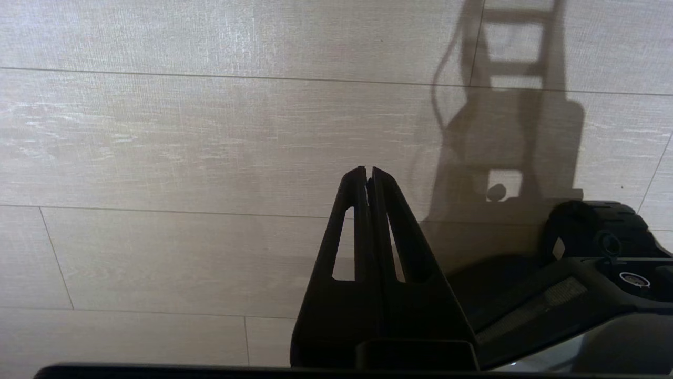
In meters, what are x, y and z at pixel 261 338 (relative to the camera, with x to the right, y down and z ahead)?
(-0.137, 0.261, 0.614)

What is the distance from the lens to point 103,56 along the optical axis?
0.433m

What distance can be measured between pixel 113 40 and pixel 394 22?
34.9 centimetres

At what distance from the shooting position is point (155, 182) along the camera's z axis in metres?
0.498

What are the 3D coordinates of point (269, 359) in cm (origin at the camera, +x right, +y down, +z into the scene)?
(-12.6, 30.9, 63.4)

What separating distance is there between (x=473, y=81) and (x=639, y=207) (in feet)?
1.073

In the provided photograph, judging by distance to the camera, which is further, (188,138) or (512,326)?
(188,138)

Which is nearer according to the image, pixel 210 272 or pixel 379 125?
pixel 379 125

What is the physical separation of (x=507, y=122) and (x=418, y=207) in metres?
0.167

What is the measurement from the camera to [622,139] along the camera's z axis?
46.9cm

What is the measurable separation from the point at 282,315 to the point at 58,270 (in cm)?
38.0

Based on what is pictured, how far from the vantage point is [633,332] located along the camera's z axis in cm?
28.2

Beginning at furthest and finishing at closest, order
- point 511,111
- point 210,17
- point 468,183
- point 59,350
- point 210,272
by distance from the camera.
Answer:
1. point 59,350
2. point 210,272
3. point 468,183
4. point 511,111
5. point 210,17

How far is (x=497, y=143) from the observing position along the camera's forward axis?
1.551 feet

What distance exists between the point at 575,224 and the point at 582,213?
1.8cm

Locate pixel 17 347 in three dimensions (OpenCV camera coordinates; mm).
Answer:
(-603, 291, 641)

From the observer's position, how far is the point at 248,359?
63.5cm

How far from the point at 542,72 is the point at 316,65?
28.8cm

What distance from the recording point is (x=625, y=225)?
408mm

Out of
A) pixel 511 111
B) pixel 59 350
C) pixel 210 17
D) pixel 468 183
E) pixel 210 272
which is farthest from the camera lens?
pixel 59 350

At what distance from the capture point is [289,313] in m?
0.589

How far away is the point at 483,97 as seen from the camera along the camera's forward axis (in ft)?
1.473
